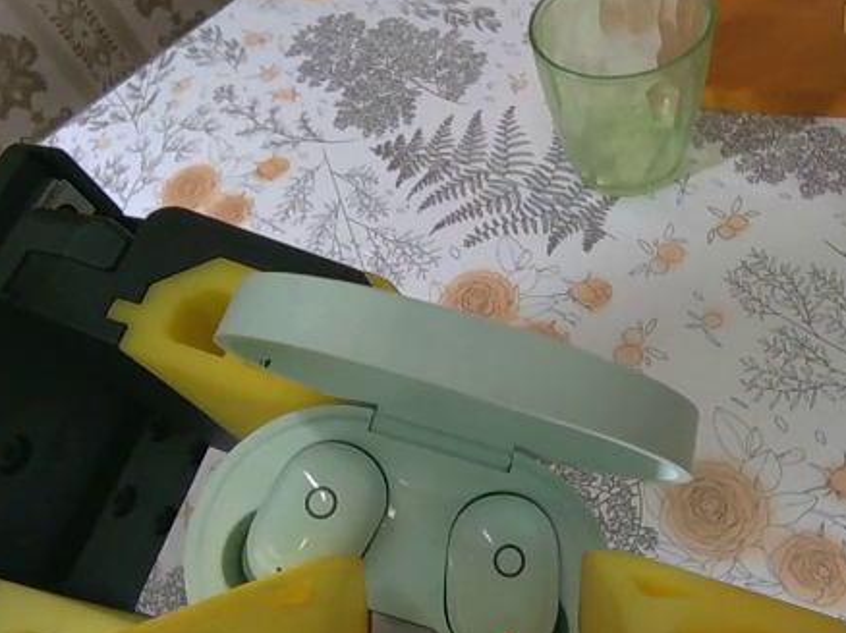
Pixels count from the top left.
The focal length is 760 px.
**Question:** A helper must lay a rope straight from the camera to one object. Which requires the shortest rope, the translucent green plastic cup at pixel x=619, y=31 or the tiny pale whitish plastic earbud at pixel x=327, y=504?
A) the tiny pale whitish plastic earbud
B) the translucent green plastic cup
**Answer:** A) the tiny pale whitish plastic earbud

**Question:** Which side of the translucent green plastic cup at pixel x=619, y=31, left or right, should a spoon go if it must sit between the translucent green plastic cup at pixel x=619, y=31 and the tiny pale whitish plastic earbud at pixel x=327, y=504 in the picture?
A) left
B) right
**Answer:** A) left

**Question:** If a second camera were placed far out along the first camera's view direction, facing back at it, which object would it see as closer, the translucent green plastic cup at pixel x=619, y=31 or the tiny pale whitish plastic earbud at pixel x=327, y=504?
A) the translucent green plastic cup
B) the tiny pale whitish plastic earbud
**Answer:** A) the translucent green plastic cup

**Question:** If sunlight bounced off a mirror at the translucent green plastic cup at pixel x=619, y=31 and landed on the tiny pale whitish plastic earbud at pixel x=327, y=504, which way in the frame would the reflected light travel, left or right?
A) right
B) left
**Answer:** B) left

